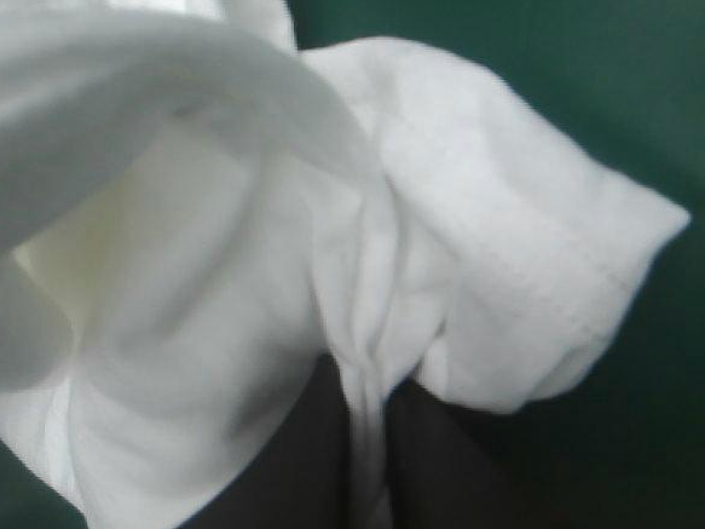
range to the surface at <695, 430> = 3.4 in.
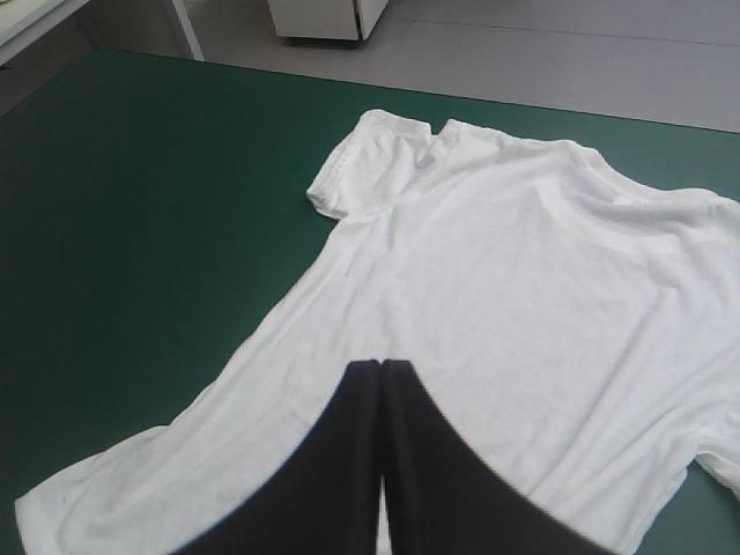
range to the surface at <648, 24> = 87.5 in.
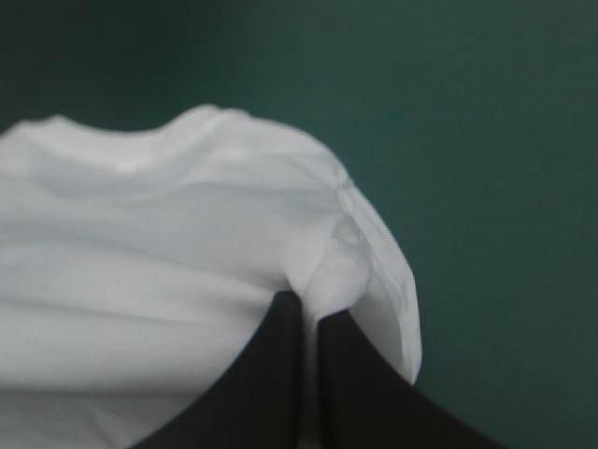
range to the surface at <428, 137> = 13.7 in.
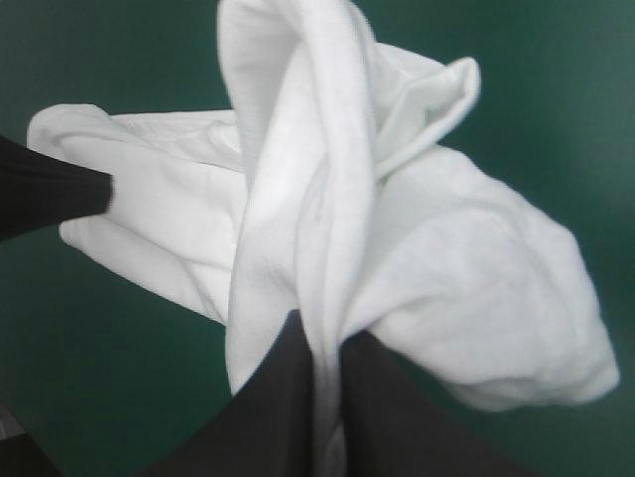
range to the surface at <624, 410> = 7.3 in.
